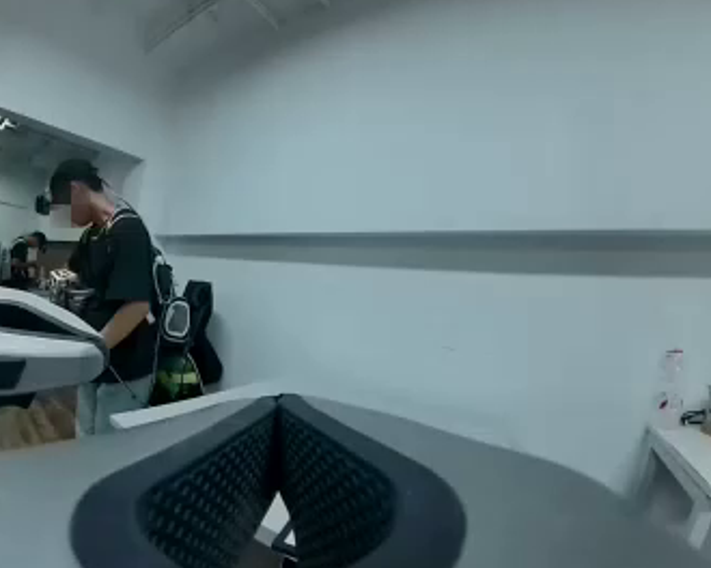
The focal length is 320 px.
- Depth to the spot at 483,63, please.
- ~49.9 in.
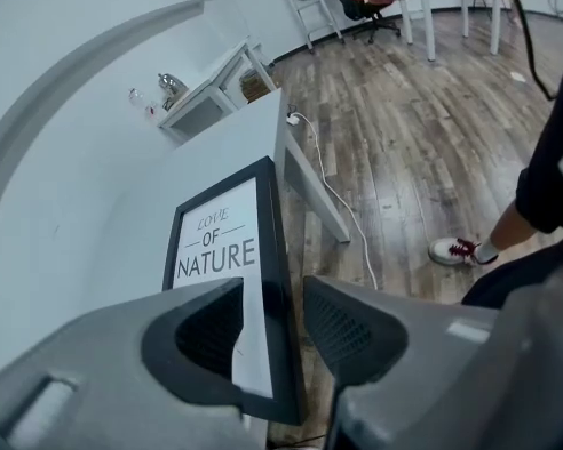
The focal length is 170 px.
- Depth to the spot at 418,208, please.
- ~26.8 in.
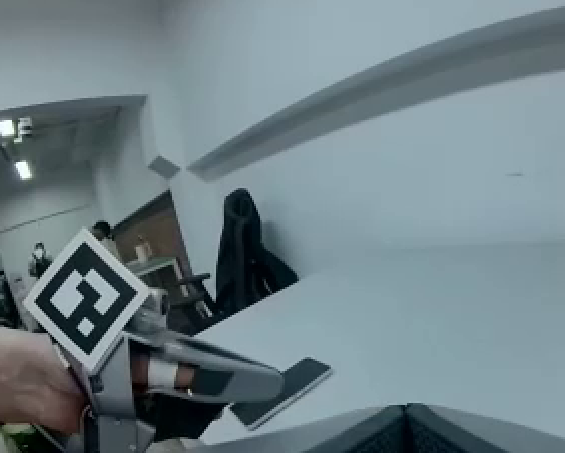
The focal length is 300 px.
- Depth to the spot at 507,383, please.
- ~10.8 in.
